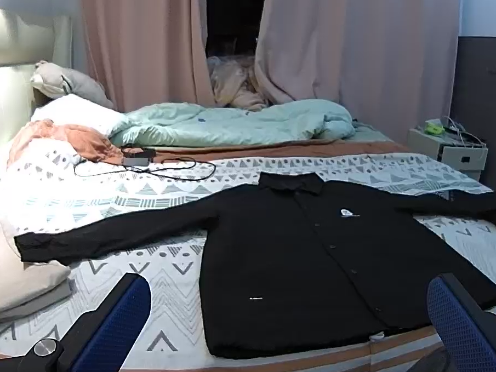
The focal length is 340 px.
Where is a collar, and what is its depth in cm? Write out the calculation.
Pixel: (309, 183)
Opposite edges: (259, 177), (323, 185)
Size in pixels = √((323 − 259)² + (185 − 177)²) = 64 px
True size ≈ 18.8 cm
Depth = focal length × true size / size in pixels = 340 × 18.8 / 64 = 99.9 cm
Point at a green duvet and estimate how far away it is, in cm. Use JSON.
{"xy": [263, 129], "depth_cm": 154.5}
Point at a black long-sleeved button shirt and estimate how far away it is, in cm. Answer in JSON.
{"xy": [309, 262], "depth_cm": 59.8}
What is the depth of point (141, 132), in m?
1.341
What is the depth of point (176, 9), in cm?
169.9
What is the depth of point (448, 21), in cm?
201.5
